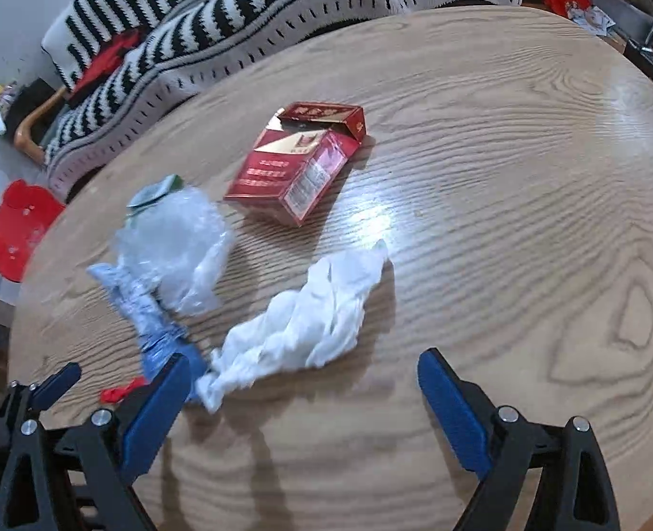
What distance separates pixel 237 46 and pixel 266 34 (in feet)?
0.238

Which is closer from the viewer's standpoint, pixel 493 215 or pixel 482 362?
pixel 482 362

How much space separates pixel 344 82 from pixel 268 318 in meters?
0.208

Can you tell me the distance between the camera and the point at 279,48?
21.67 inches

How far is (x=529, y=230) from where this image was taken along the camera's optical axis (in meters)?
0.131

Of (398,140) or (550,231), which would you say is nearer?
(550,231)

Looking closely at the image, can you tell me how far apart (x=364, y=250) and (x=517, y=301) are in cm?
8.6

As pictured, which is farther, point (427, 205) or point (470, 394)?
point (427, 205)

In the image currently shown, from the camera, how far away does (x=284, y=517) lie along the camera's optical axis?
112mm

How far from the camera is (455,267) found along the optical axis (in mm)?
138

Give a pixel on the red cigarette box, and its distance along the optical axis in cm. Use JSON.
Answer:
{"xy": [305, 163], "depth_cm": 15.7}

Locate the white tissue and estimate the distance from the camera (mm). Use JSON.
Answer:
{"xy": [305, 325], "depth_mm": 123}

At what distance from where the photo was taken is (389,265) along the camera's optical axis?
14.9 cm

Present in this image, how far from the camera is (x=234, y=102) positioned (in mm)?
262

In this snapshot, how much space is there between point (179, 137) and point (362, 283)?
269 millimetres

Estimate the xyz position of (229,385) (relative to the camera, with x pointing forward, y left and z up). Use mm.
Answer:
(124, 45, -56)

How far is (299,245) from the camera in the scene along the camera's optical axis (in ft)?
0.560

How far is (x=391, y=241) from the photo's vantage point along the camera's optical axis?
15.4 cm

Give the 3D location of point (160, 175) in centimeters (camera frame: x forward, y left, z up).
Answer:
(25.5, 16.7, 9.4)
